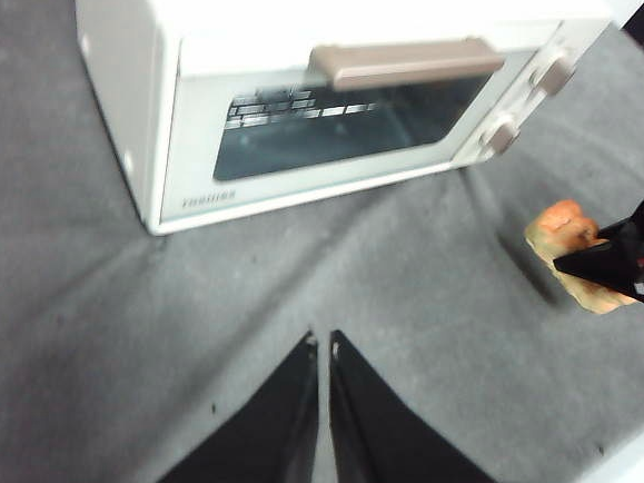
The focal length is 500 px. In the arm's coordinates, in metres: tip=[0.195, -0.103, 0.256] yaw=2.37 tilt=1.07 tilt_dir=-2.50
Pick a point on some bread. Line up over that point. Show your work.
Bread: pixel (561, 237)
Where the gripper would land: below the picture
Gap right in the picture ≈ 0.279 m
Gap up in the picture ≈ 0.224 m
Picture right, in the arm's axes = (cos(yaw), sin(yaw)) = (cos(2.37), sin(2.37)) = (-0.717, 0.697)
Picture up, in the arm's axes = (-sin(yaw), cos(yaw)) = (-0.697, -0.717)
Move = gap right * picture right + gap up * picture up = 0.279 * (-0.717, 0.697) + 0.224 * (-0.697, -0.717) = (-0.356, 0.034) m
New position = tip + move = (0.195, -0.103) + (-0.356, 0.034) = (-0.161, -0.069) m
Distance to move = sqrt((-0.356)^2 + 0.034^2) = 0.358 m
Lined up to begin with (within 0.02 m)? 0.358 >= 0.02, so no
